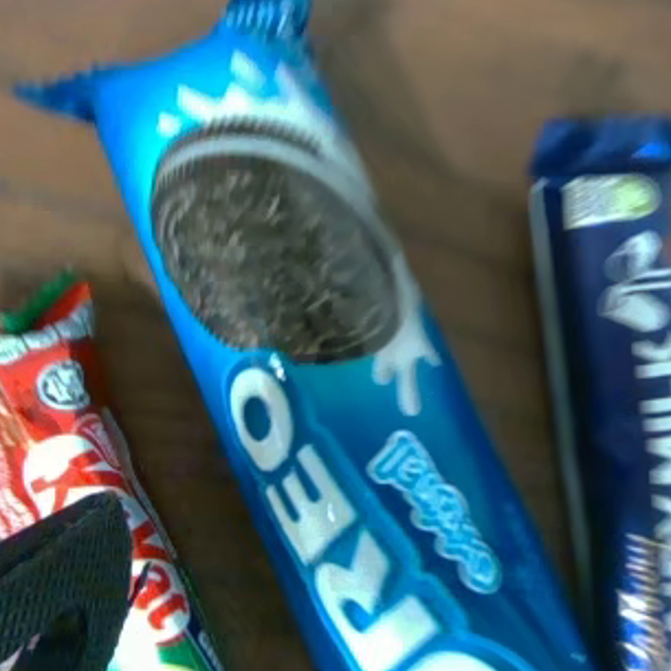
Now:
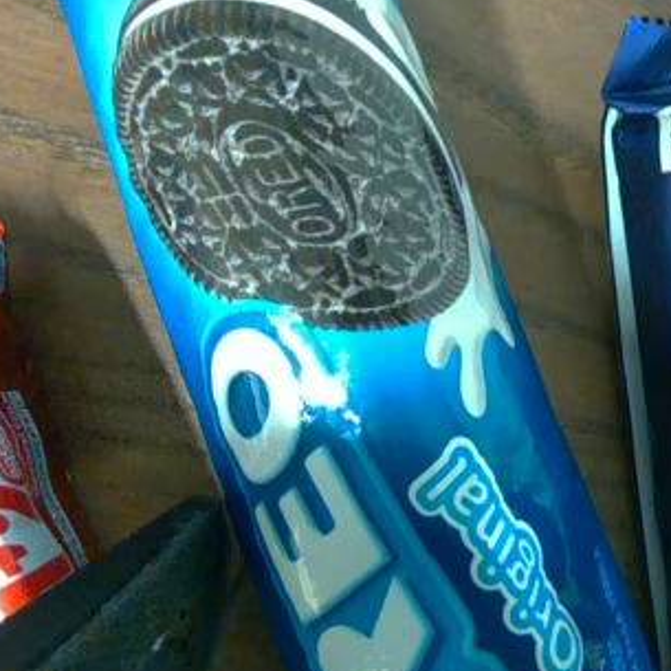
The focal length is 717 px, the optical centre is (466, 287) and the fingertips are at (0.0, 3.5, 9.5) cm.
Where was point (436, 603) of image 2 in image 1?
[393, 543]
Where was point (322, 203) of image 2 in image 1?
[298, 281]
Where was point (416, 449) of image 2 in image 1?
[370, 440]
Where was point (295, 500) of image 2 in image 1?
[294, 481]
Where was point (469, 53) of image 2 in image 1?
[418, 140]
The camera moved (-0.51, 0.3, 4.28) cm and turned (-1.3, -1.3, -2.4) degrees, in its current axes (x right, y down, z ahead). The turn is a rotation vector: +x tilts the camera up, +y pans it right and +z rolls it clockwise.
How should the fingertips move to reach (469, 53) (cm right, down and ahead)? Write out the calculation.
Match in image 1: (418, 140)
Lens distortion: small
Without the rotation = (418, 140) rotated by (1.3, 1.3, 2.4) degrees = (441, 122)
Shift in y = 122 - 53 = 69 px
Pixels from centre = 122 - 287 = -165 px
Depth = (focal length * move down - pixels from centre * move ahead) / shift = (717 * 0.3 - (-165) * 4.28) / 69 = (215.1 - (-706.2)) / 69 = 921.3 / 69 = 13.4 cm
Right of the camera = (x - centre x) * depth / focal length = (469 - 466) * 13.4 / 717 = 0.1 cm
Down from the camera = (y - centre y) * depth / focal length = (53 - 287) * 13.4 / 717 = -4.4 cm
Offset = (right, down, depth) - fingertips = (0.1, -4.4, 13.4) - (0.0, 3.5, 9.5) = (0.1, -7.9, 3.9) cm
Would closing now pinch that exact spot? no
